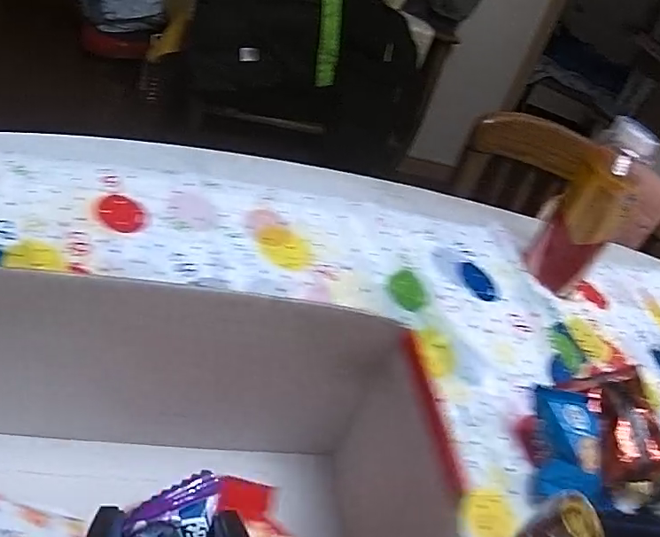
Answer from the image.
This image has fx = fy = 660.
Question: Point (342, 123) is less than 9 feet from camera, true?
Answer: yep

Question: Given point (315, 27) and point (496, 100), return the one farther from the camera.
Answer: Probably point (496, 100).

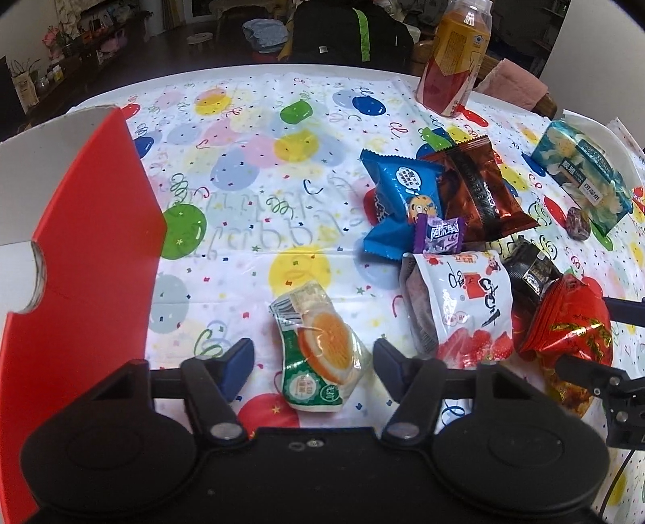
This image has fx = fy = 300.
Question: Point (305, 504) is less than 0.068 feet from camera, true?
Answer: nope

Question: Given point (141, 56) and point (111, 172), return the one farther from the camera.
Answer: Probably point (141, 56).

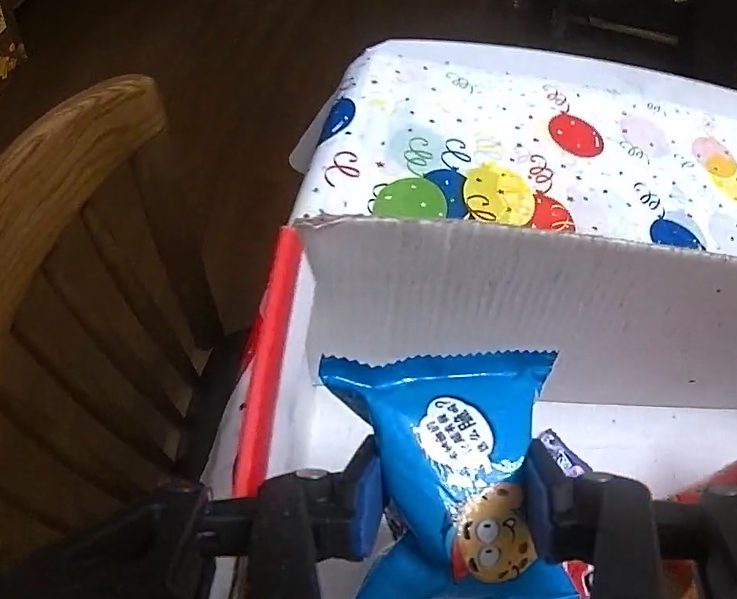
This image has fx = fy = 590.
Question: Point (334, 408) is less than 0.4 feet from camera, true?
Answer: nope

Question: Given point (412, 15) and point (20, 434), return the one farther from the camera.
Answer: Probably point (412, 15).

